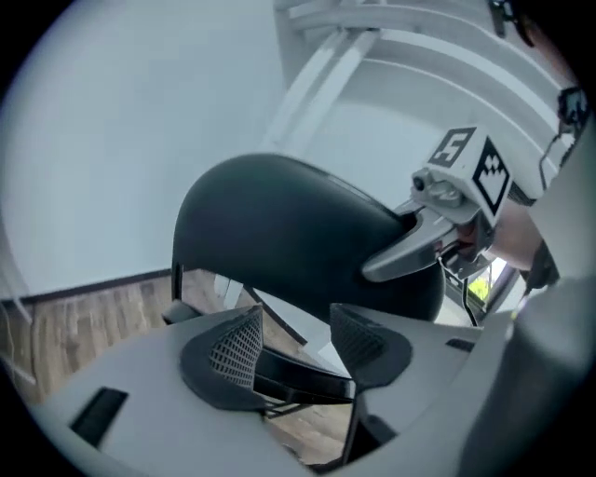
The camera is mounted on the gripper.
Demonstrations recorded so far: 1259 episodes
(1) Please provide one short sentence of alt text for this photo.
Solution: A wrist-camera view shows a gripper facing a black chair, with a second marker-bearing device touching it from the right.
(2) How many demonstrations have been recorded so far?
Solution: 1259 episodes
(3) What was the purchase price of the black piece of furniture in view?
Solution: The purchase price cannot be determined from the photo.
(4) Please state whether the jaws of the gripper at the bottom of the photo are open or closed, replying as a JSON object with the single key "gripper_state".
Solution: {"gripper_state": "open"}
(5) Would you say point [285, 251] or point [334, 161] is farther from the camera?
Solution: Point [334, 161].
